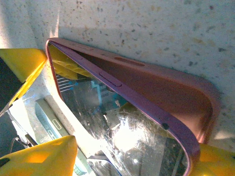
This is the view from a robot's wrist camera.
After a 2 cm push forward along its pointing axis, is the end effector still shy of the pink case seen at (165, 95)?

Nope

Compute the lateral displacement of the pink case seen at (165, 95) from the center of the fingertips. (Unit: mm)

Probably 27 mm right.

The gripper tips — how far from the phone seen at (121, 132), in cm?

Distance is 1.1 cm.

